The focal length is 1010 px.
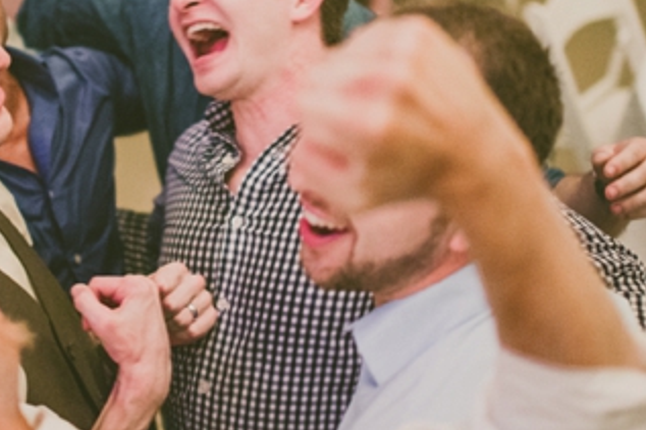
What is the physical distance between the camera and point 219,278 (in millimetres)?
1390

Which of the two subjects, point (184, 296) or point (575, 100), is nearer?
point (184, 296)

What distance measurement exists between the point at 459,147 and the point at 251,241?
88 cm

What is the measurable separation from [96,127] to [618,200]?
0.84 metres

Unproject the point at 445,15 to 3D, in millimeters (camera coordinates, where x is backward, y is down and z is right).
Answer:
(-1153, -225, 136)

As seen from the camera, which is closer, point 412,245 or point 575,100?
point 412,245

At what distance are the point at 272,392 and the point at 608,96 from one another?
7.76 feet

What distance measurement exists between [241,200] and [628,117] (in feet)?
5.65

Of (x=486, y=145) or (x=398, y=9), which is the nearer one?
(x=486, y=145)

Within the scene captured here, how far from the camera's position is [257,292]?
133cm

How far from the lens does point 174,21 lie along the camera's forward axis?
156cm

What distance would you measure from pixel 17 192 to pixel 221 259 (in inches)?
15.7

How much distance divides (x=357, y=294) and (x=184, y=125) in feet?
2.14

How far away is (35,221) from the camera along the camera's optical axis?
5.18 feet

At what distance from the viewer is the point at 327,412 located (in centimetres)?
132

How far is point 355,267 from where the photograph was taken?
998 mm

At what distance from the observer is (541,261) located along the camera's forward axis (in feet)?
1.82

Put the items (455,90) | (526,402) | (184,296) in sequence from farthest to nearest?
(184,296) > (526,402) > (455,90)

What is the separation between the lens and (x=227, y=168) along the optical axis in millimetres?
1476

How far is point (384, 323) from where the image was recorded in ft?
3.34

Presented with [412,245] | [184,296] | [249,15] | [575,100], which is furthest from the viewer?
[575,100]

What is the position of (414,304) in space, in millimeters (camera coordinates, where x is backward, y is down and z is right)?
(-1004, 86, 87)

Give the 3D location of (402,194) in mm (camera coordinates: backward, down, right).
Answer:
(-513, -10, 39)
